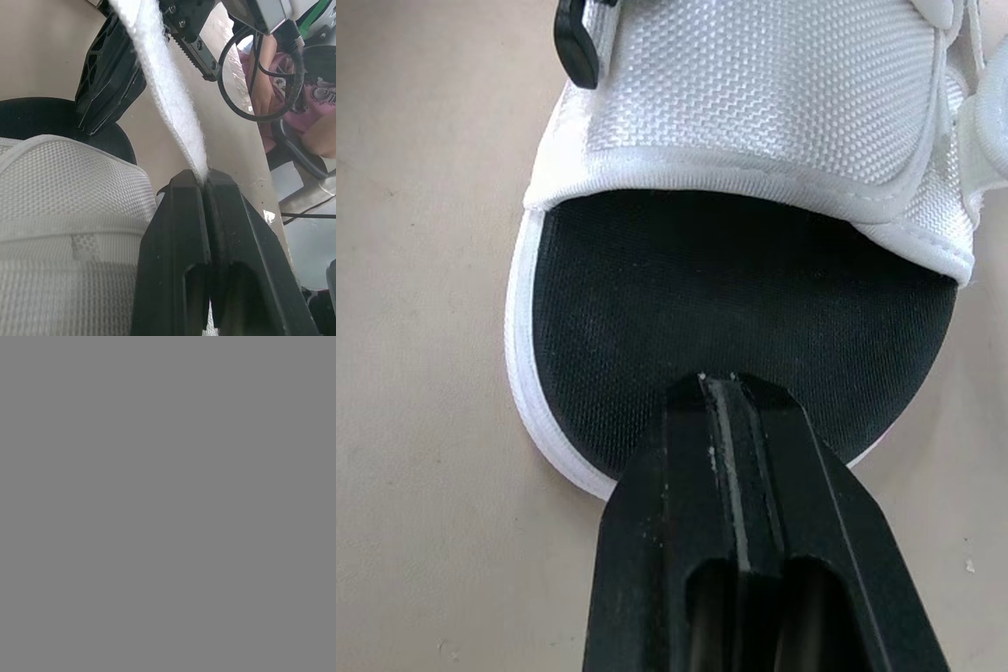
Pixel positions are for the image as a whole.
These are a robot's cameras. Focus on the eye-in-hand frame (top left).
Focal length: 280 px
Q1. Checking: how far is the spot at <264, 228> from my camera right now (cm)? Round it.
A1. Approx. 6 centimeters

Q2. Checking: how far is the spot at <101, 281> from my camera right now (cm)? Round it.
A2. Approx. 8 centimeters

Q3. Checking: how far is the spot at <33, 276> from my camera right now (cm)? Round it.
A3. Approx. 7 centimeters

Q4. Checking: how far is the spot at <60, 42> from my camera right now (cm)? Round it.
A4. Approx. 20 centimeters

Q5. Checking: how far is the spot at <51, 176> from my camera right now (cm)? Round it.
A5. Approx. 10 centimeters

